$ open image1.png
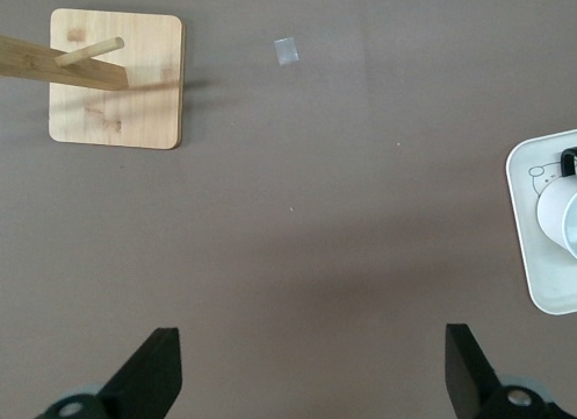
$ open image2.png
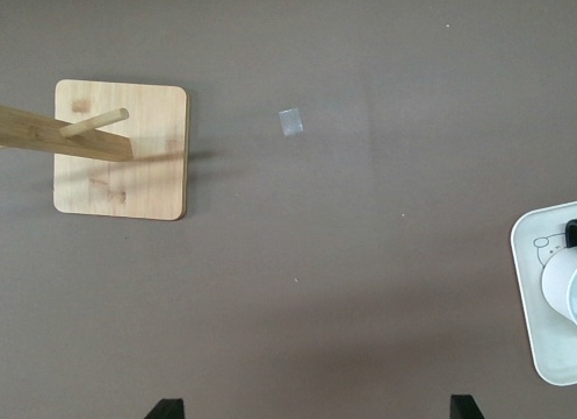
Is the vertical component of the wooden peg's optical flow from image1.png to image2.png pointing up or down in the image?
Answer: down
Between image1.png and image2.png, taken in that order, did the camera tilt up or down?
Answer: up
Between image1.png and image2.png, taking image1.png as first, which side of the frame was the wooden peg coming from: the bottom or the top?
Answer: the top
